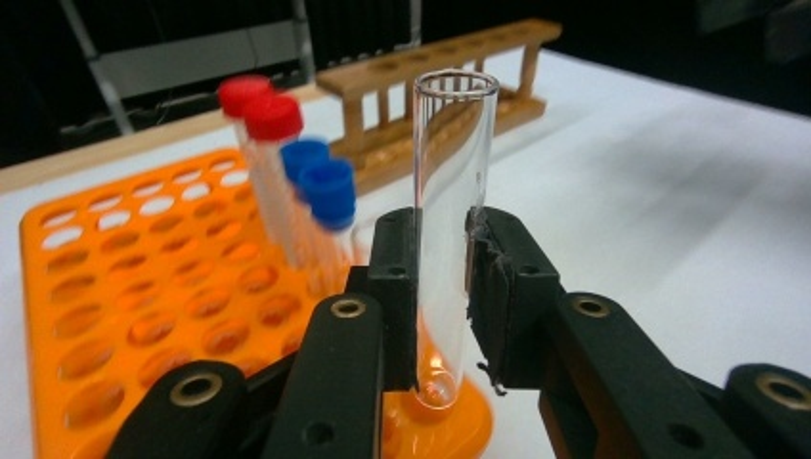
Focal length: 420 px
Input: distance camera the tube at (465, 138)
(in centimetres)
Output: The depth is 7.8 cm.
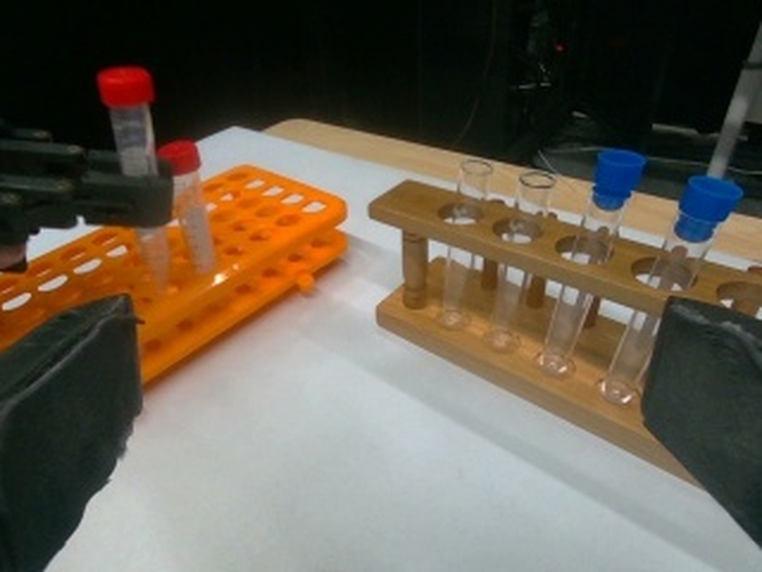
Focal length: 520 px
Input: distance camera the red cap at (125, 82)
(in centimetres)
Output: The depth is 21.1 cm.
